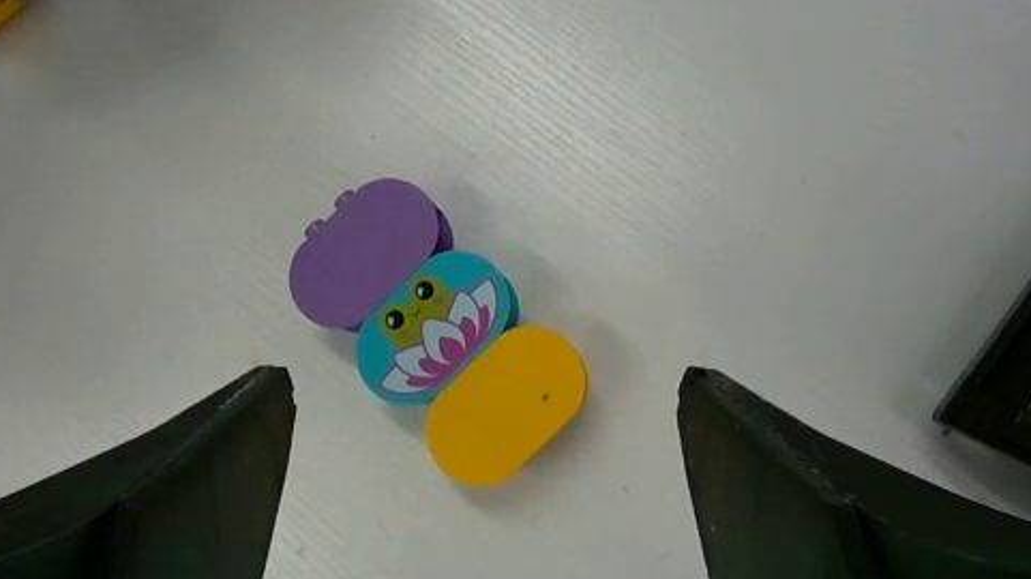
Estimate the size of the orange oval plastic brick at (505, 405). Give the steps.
True size: about 6.2 cm
Edge pixels: (443, 469), (568, 343)
Size in pixels = sqrt((568 - 443)^2 + (469 - 343)^2) = 177 px
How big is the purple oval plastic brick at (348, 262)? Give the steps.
True size: about 6.2 cm
Edge pixels: (299, 306), (426, 194)
Size in pixels = sqrt((426 - 299)^2 + (306 - 194)^2) = 169 px
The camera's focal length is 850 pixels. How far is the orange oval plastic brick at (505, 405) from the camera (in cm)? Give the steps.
Distance from the camera = focal length * true size / size in pixels = 850 * 6.2 / 177 = 29.8 cm
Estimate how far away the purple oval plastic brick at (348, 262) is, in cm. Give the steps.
Distance from the camera = focal length * true size / size in pixels = 850 * 6.2 / 169 = 31.2 cm
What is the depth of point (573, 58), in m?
0.340
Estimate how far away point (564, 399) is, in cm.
29.1
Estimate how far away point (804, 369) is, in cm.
31.0
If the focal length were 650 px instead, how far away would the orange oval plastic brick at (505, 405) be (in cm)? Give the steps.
Distance from the camera = focal length * true size / size in pixels = 650 * 6.2 / 177 = 22.8 cm
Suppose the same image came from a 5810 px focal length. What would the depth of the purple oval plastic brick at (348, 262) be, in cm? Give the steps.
Distance from the camera = focal length * true size / size in pixels = 5810 * 6.2 / 169 = 213.1 cm
